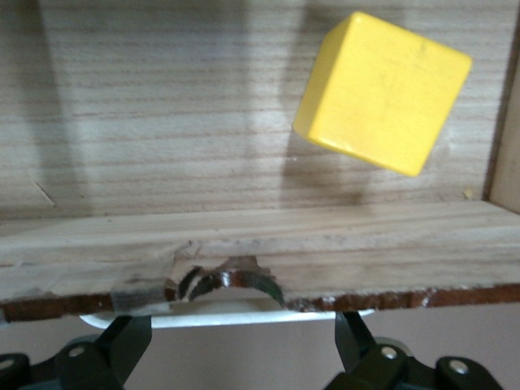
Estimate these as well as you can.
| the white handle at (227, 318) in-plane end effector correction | Left: 8 millimeters / down: 1 millimeter |
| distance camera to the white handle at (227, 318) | 166 millimeters |
